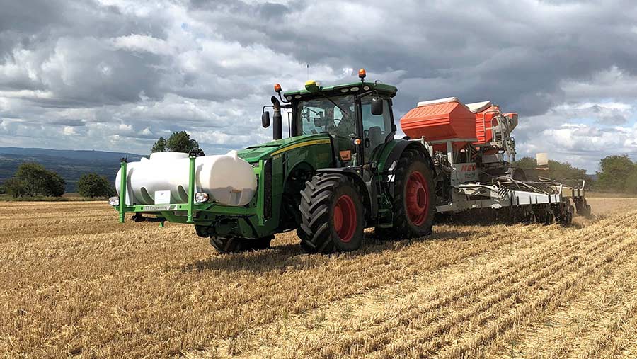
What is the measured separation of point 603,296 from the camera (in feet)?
15.4

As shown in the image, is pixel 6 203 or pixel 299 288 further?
pixel 6 203

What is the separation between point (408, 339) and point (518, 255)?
3.76m

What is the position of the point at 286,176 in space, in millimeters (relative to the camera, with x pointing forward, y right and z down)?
(6953, -417, -37)

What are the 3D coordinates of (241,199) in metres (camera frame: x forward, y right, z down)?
(6.11, -0.87, 0.23)

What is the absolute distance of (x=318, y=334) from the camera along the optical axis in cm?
381

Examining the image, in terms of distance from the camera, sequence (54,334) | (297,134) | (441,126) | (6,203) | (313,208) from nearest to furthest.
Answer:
(54,334)
(313,208)
(297,134)
(441,126)
(6,203)

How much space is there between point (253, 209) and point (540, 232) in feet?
17.0

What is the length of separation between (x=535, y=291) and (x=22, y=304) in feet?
15.3

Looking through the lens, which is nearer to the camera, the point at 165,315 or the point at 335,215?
the point at 165,315

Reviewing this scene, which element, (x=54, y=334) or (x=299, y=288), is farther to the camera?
(x=299, y=288)

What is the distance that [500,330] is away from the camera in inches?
152

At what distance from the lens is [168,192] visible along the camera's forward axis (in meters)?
5.96

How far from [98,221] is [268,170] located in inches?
414

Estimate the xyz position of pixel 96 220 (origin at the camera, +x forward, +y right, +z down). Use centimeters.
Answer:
(1555, -643, 119)

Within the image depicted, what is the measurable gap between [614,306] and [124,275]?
4886 millimetres

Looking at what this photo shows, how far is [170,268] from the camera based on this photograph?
642 cm

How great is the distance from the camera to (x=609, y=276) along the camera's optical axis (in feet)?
18.2

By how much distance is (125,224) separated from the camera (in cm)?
1451

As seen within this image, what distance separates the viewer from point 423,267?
6051 mm

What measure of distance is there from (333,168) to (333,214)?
67cm

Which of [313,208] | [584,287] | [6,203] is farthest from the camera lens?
[6,203]

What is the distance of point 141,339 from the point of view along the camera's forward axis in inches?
144
